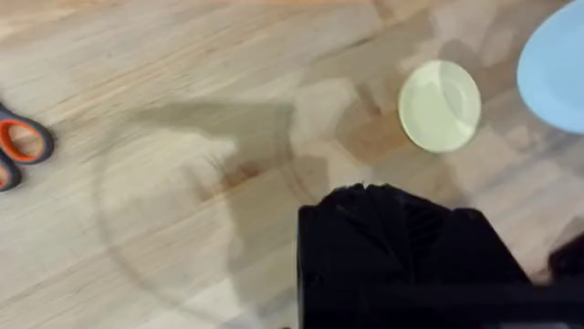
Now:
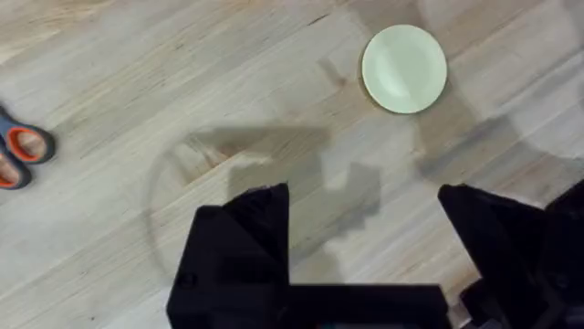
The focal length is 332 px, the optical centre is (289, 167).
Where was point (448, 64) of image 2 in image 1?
[482, 105]
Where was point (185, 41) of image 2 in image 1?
[219, 45]
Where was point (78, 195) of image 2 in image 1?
[76, 204]
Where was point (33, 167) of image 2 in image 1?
[25, 168]
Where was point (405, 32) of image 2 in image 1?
[446, 68]
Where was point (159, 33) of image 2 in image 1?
[190, 31]
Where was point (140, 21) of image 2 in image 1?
[170, 14]
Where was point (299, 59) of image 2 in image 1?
[337, 82]
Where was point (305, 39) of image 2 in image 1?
[346, 61]
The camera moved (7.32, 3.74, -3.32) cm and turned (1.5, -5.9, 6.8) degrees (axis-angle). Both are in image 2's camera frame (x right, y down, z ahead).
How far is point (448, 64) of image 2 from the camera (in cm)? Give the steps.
Match in image 1: (482, 105)
Lens distortion: small
Corrected for the turn = (482, 105) rotated by (-1.5, 5.9, -6.8) degrees = (520, 84)
Shift in x = 520 - 448 = 72 px
Pixels from centre = 520 - 289 = 231 px
Depth = (focal length · move right - pixels from centre · move ahead) / shift = (332 · 7.32 - 231 · (-3.32)) / 72 = (2430.24 - (-766.92)) / 72 = 3197.16 / 72 = 44.4 cm
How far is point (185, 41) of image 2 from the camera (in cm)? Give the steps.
Match in image 1: (219, 45)
Lens distortion: small
Corrected for the turn = (219, 45) rotated by (-1.5, 5.9, -6.8) degrees = (241, 64)
Shift in x = 241 - 185 = 56 px
Pixels from centre = 241 - 289 = -48 px
Depth = (focal length · move right - pixels from centre · move ahead) / shift = (332 · 7.32 - (-48) · (-3.32)) / 56 = (2430.24 - 159.36) / 56 = 2270.88 / 56 = 40.6 cm
